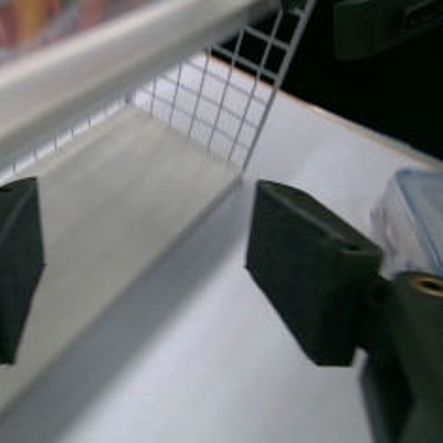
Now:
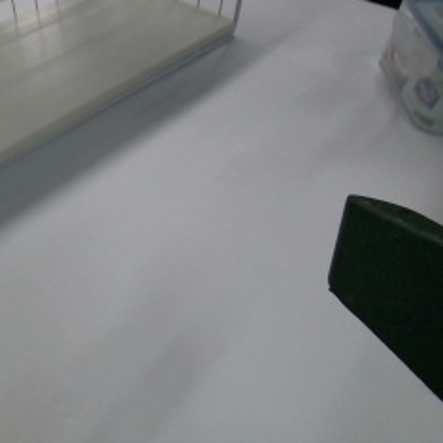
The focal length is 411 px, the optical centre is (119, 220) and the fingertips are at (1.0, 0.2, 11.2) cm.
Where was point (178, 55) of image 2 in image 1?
[198, 217]
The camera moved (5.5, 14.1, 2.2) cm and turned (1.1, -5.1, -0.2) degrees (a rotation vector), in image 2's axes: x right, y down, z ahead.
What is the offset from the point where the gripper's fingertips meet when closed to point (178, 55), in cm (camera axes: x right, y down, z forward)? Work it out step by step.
Same point in image 1: (198, 217)
Lens distortion: small
With the camera's turn undone = (198, 217) rotated by (-1.1, 5.1, 0.2) degrees = (237, 225)
Disparity in y = 225 - 55 = 170 px
Pixels from centre = 225 - 220 = 5 px
Depth = (focal length · move down - pixels from centre · move ahead) / disparity = (411 · 14.1 - 5 · 2.2) / 170 = (5795.1 - 11) / 170 = 5784.1 / 170 = 34.0 cm
Right of the camera = (x - centre x) · depth / focal length = (178 - 119) · 34.0 / 411 = 4.9 cm
Down from the camera = (y - centre y) · depth / focal length = (55 - 220) · 34.0 / 411 = -13.6 cm
From the fingertips = (right, down, depth) - fingertips = (4.9, -13.6, 34.0) - (1.0, 0.2, 11.2) = (3.9, -13.8, 22.8) cm
Is that point where the fingertips would close? no
